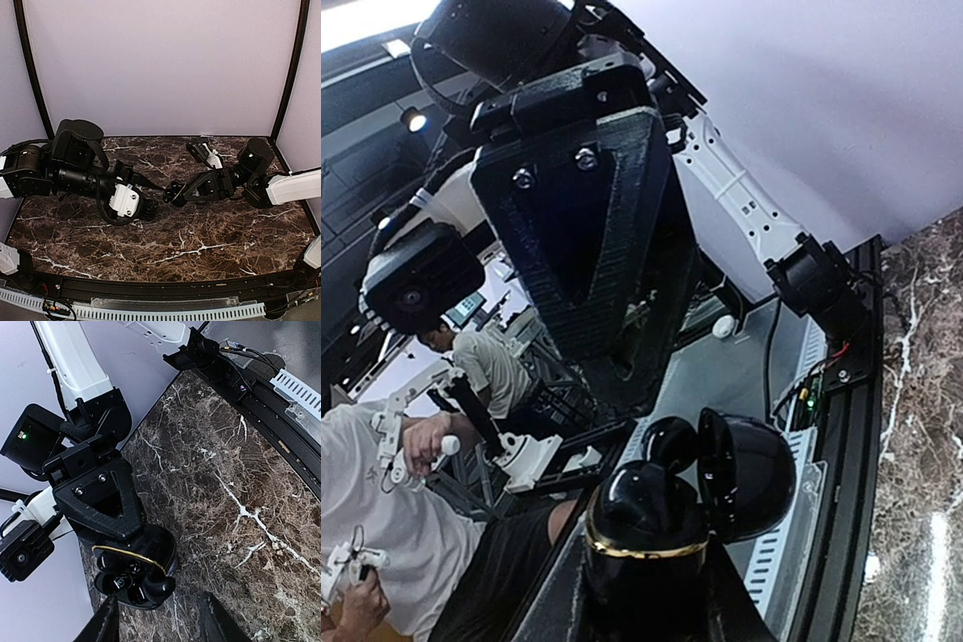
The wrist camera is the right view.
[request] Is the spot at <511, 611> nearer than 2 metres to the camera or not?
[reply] yes
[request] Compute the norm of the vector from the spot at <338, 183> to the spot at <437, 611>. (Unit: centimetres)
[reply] 435.9 centimetres
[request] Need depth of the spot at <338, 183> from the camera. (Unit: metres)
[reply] 3.723 metres
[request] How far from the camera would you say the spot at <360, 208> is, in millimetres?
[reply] 4182 millimetres
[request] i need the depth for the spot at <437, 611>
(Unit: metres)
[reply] 0.805 metres
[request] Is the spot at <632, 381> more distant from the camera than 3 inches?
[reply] yes
